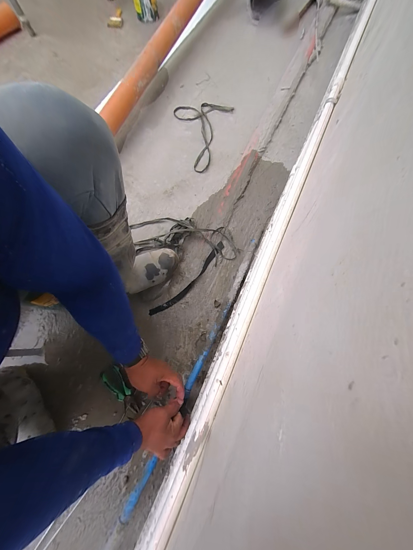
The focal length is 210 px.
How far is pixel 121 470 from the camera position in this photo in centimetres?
57.8

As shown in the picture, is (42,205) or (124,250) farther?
(124,250)

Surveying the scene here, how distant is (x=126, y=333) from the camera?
1.447 ft

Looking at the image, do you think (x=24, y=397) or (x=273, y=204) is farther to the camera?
(x=273, y=204)

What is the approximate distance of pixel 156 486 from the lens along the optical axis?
1.861 feet

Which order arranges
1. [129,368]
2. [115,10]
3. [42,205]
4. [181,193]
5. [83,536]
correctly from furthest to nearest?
[115,10] → [181,193] → [83,536] → [129,368] → [42,205]

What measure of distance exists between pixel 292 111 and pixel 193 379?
122.8 centimetres

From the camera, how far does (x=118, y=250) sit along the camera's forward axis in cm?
52.2

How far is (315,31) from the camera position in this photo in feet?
3.745

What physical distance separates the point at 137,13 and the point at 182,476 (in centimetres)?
231.6

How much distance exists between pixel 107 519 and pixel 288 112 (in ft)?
5.264

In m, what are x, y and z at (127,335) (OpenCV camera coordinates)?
(-0.168, 0.128, 0.445)

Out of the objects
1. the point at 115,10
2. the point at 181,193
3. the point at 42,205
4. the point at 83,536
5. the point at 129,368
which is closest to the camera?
the point at 42,205

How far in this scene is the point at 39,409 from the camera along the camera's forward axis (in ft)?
1.898

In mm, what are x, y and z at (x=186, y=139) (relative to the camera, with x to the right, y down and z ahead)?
(-93, -613, 946)

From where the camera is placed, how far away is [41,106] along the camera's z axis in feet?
0.914

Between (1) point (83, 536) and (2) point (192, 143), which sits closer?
(1) point (83, 536)

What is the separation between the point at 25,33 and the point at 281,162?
1.832m

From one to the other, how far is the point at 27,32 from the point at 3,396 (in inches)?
81.55

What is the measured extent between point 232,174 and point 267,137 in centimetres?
24.1

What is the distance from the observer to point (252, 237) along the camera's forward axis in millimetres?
765

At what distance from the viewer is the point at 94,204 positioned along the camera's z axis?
0.373 meters

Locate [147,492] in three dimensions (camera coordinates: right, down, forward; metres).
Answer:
(-0.157, 0.582, 0.557)
